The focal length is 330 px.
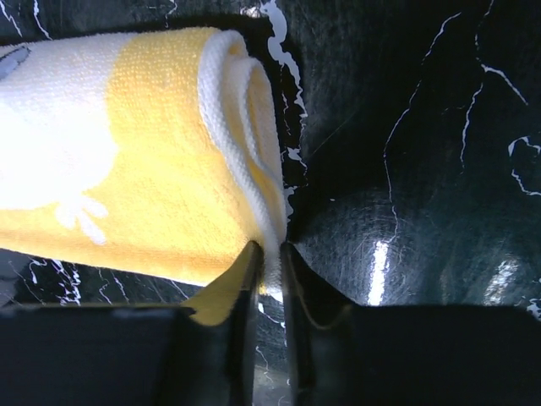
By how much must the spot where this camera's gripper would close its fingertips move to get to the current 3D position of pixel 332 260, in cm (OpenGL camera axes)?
(2.9, -0.5, -0.3)

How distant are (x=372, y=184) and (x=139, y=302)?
0.19 m

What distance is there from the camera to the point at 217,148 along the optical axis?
0.10 m

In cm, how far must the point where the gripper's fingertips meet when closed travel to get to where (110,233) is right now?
8.3

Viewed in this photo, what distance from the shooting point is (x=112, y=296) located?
24.9 centimetres

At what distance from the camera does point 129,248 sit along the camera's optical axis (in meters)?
0.17

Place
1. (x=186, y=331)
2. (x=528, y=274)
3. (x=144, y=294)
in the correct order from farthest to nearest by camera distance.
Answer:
(x=144, y=294), (x=528, y=274), (x=186, y=331)

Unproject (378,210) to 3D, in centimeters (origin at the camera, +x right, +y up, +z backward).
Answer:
(4.0, -0.1, -12.8)

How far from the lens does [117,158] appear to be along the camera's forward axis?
129 millimetres

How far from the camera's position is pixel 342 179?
0.12 m

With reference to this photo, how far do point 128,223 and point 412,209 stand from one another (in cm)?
12.6

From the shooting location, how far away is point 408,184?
0.387 feet

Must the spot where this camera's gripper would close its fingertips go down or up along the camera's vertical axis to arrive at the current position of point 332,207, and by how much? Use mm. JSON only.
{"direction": "up", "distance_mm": 19}

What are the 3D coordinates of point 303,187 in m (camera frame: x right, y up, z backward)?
(0.012, 0.008, -0.133)

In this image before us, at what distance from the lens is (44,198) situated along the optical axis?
16.6 centimetres

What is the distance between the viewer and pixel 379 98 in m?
0.10

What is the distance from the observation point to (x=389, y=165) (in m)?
0.12

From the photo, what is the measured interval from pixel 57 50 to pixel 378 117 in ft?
0.38

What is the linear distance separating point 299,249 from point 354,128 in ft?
0.21

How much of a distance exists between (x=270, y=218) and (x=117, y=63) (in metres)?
0.07

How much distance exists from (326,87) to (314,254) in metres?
0.08

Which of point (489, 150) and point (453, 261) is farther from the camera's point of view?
point (453, 261)

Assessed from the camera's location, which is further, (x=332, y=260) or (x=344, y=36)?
(x=332, y=260)

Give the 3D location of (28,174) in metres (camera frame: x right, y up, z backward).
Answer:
(-0.118, 0.015, -0.157)

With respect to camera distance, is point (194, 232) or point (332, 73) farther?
point (194, 232)

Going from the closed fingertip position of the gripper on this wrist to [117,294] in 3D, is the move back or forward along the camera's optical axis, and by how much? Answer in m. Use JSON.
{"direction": "forward", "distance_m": 0.094}

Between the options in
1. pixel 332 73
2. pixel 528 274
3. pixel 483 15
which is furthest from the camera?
pixel 528 274
